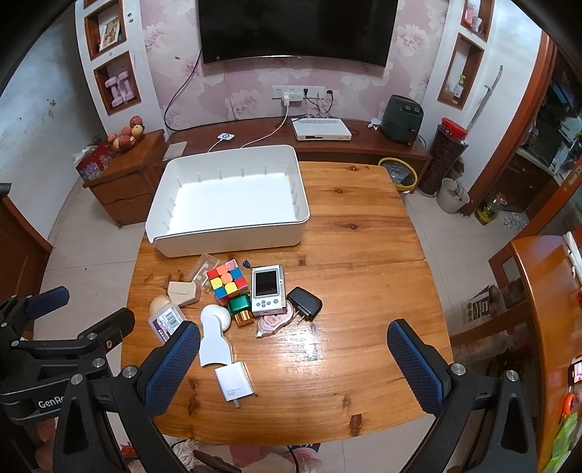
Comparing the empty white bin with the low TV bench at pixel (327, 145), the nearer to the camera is the empty white bin.
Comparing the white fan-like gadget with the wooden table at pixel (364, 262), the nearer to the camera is the white fan-like gadget.
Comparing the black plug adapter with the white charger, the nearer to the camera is the white charger.
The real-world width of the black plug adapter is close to 4.2cm.
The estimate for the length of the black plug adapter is 6.1cm.
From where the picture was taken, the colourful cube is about 34.3cm away.
